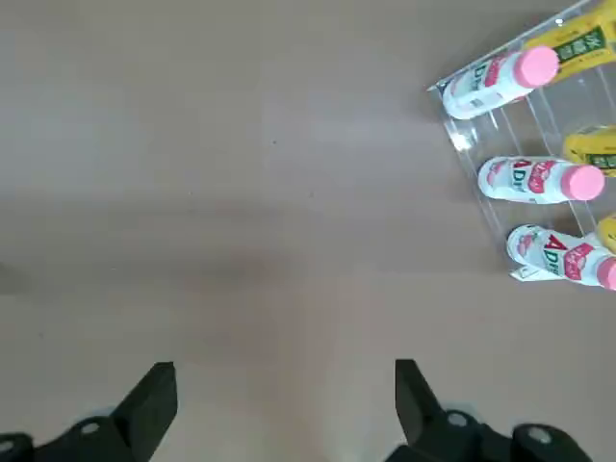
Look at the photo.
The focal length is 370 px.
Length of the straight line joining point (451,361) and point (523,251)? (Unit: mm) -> Estimated: 232mm.
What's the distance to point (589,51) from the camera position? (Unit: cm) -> I'd estimate 37.9cm.
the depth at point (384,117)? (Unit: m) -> About 0.585m from the camera.
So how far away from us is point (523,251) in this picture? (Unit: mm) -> Estimated at 575mm.
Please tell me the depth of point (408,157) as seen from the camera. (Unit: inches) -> The depth is 23.5in.
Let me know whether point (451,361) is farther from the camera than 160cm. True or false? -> False
